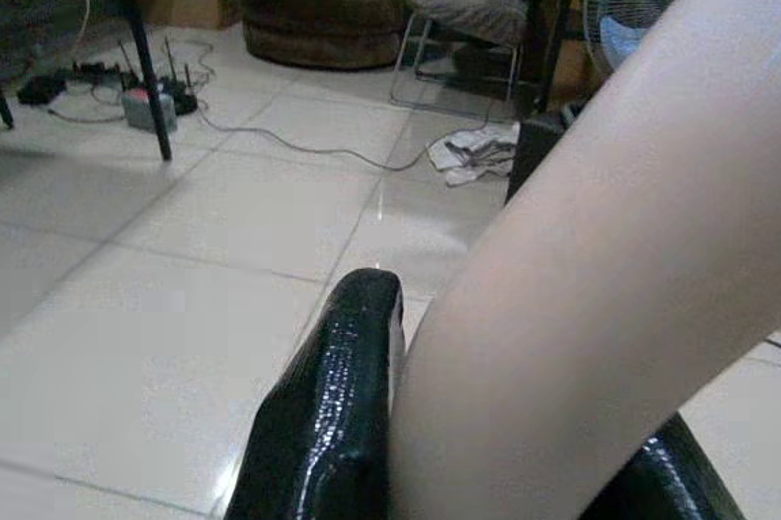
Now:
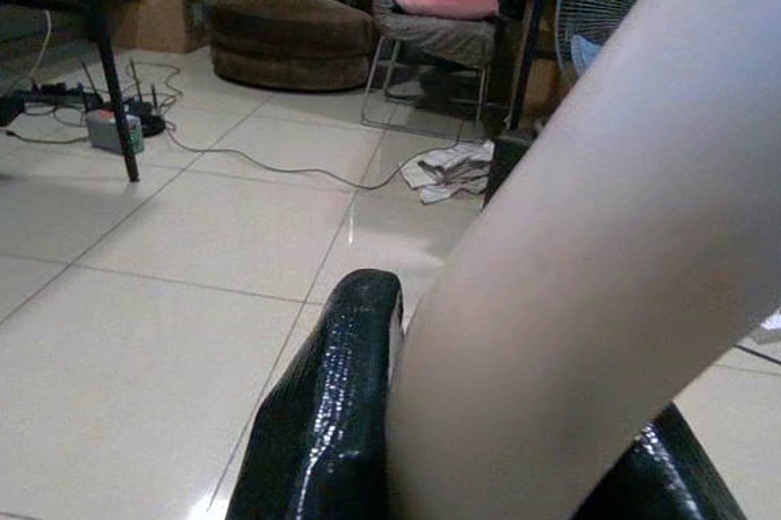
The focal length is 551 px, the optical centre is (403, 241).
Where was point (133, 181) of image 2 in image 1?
[166, 160]
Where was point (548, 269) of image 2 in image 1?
moved
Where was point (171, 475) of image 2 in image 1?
[196, 446]
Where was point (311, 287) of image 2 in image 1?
[334, 268]
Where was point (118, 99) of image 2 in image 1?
[151, 79]
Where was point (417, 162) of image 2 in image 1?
[444, 143]
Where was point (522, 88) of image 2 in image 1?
[551, 69]
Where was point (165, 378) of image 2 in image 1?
[192, 353]
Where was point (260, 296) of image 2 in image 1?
[284, 276]
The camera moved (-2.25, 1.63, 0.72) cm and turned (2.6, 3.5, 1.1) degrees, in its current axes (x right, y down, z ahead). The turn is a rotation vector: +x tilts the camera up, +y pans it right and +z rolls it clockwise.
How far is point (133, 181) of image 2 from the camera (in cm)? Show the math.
Match in image 1: (166, 160)
Lens distortion: small
With the camera's turn undone = (166, 160) rotated by (-2.6, -3.5, -1.1) degrees = (125, 188)
Shift in x = 125 - 133 = -8 px, too small to triangulate
Depth by eye ≈ 136.2 cm
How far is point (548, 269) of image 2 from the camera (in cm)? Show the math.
Match in image 1: it moved, so can't triangulate
Depth by eye ≈ 5.9 cm
